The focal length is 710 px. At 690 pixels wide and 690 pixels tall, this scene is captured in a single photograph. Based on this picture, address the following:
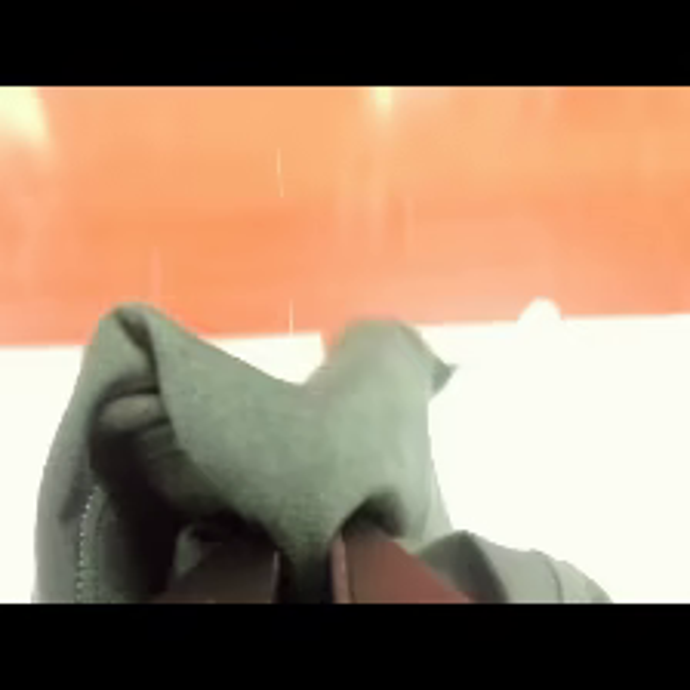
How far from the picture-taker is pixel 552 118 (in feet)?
1.777

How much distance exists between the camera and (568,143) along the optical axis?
0.541m

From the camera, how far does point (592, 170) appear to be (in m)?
0.540
